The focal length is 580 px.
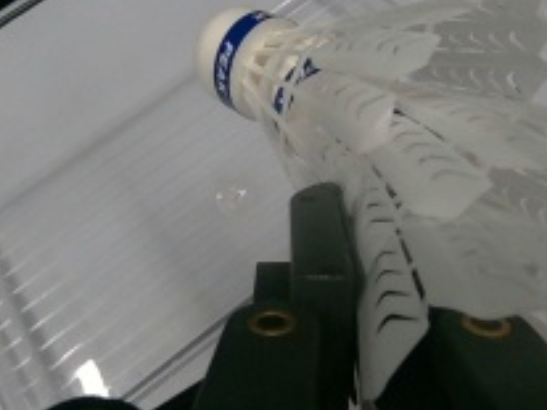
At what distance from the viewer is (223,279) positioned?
234 millimetres

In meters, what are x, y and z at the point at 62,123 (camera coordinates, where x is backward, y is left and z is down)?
(-0.298, 0.107, -0.042)

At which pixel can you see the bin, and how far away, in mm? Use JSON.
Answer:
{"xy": [3, 167], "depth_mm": 292}

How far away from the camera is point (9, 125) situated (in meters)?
0.306

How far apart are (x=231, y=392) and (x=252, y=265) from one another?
174 mm

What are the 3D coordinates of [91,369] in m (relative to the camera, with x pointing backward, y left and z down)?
(-0.229, 0.072, 0.065)

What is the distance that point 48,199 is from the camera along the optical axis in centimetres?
27.5

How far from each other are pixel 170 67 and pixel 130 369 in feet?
0.505

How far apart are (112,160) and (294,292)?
21.7 centimetres

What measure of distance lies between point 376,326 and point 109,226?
7.93 inches

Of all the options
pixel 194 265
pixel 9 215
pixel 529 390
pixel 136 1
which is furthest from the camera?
pixel 136 1

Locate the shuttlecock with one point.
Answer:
(363, 88)

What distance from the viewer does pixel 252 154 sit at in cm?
26.1

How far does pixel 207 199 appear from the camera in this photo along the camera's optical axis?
0.255m

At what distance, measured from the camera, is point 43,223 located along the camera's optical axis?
0.269m

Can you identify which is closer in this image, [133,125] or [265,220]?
[265,220]

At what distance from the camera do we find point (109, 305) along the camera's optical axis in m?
0.240

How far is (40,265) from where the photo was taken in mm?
258

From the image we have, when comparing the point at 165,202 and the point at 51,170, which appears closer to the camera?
the point at 165,202
